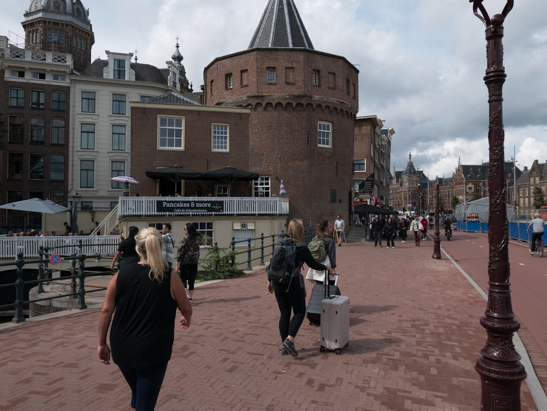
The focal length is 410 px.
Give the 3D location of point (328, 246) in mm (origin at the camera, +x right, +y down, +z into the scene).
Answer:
(911, 688, 6751)

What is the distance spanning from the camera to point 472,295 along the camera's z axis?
971 centimetres

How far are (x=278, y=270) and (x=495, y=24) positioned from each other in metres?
3.52

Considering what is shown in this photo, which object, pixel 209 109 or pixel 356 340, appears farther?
pixel 209 109

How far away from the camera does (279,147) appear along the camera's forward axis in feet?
91.8

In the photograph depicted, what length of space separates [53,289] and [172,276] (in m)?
9.30

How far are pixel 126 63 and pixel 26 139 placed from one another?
11.2 m

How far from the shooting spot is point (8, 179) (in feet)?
117

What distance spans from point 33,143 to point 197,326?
3643cm

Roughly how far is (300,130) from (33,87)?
25229mm

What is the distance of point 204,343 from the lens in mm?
5878

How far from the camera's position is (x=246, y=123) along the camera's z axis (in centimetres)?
2791

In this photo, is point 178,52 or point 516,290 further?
point 178,52

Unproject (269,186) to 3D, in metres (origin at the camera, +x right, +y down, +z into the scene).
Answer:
(-0.31, -1.32, 28.12)

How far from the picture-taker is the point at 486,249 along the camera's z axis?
22.2 meters

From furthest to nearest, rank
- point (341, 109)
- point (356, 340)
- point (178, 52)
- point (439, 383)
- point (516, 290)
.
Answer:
point (178, 52)
point (341, 109)
point (516, 290)
point (356, 340)
point (439, 383)

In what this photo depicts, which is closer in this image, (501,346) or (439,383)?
(501,346)

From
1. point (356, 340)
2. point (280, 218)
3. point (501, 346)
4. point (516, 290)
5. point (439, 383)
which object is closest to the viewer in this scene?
point (501, 346)

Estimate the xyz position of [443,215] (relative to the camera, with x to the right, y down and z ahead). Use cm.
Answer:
(2880, 171, 6908)

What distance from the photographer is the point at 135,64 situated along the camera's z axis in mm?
38779

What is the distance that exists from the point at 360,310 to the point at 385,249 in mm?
14507

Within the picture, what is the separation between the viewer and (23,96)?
36.0 meters

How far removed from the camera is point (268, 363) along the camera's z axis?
16.7 feet
